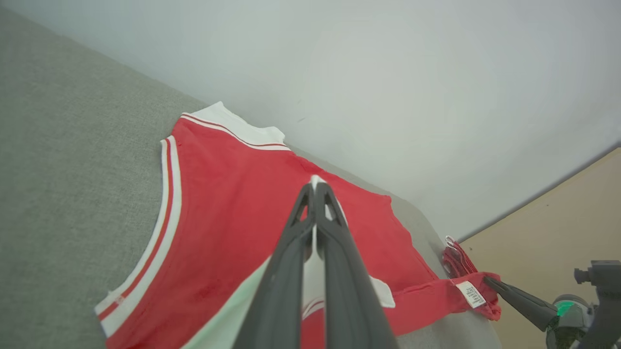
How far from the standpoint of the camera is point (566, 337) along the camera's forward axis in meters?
0.282

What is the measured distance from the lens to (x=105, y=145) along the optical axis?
0.195 metres

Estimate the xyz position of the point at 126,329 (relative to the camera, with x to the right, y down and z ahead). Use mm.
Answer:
(-109, 86, 133)

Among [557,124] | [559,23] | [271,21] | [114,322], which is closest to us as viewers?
[114,322]

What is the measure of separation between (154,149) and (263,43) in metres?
0.315

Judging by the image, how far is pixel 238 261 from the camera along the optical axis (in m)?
0.209

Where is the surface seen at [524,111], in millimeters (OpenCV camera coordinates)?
(651, -225, 692)

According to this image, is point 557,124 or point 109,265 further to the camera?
point 557,124

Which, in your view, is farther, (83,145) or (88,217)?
(83,145)

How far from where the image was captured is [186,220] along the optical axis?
0.657 ft

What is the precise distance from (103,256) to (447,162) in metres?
0.880

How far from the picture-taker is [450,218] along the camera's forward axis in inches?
42.37

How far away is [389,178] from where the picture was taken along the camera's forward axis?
2.559 ft

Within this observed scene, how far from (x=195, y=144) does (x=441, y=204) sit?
976 millimetres

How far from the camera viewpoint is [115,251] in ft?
0.501

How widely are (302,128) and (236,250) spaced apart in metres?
0.418

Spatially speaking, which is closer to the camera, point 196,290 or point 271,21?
point 196,290

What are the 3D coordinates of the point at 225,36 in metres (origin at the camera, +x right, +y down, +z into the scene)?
(-0.153, -0.266, 0.411)

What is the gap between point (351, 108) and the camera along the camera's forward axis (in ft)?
1.867

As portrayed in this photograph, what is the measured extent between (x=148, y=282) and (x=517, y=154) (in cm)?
111.5

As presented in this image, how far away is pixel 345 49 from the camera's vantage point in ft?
1.554

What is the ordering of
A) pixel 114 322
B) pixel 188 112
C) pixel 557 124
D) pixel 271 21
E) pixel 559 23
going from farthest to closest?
pixel 557 124, pixel 559 23, pixel 271 21, pixel 188 112, pixel 114 322

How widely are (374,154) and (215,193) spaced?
0.544 metres
